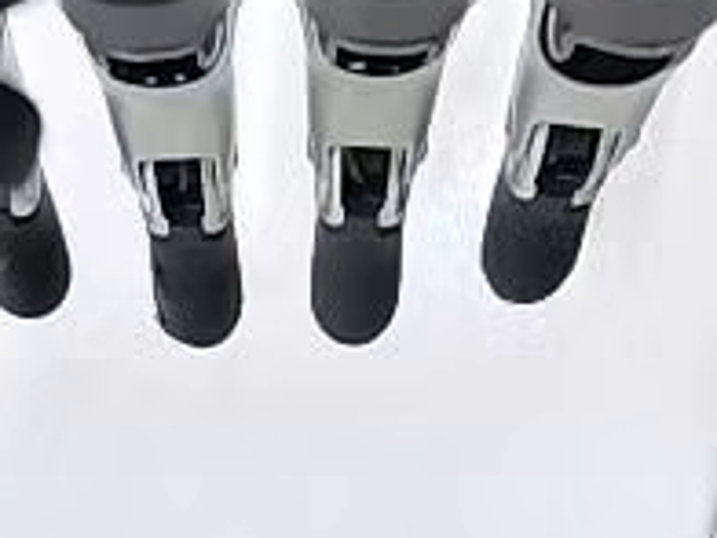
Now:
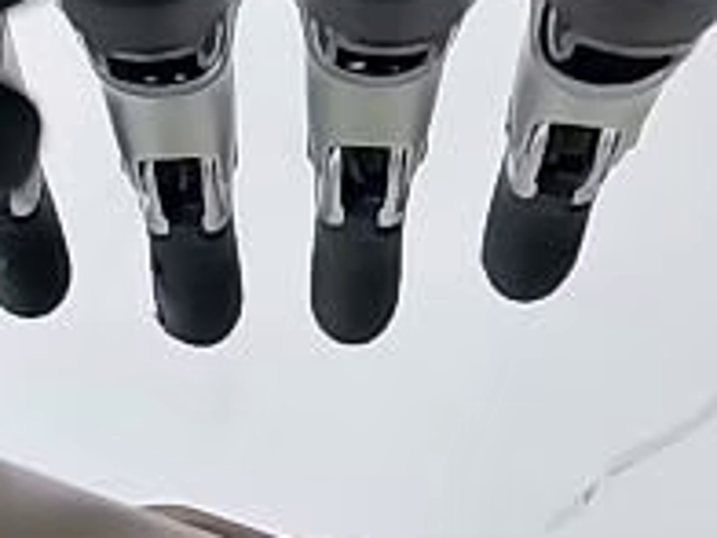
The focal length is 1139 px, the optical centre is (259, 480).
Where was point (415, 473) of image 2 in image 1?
out of view
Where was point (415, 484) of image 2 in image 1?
out of view
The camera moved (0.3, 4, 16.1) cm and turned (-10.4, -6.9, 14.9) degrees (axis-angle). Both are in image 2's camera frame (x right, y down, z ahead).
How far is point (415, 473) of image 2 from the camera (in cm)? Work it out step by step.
Same point in image 1: out of view, so can't triangulate
Estimated depth ≈ 94.0 cm
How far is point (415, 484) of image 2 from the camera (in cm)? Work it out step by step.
Same point in image 1: out of view, so can't triangulate
Estimated depth ≈ 94.4 cm
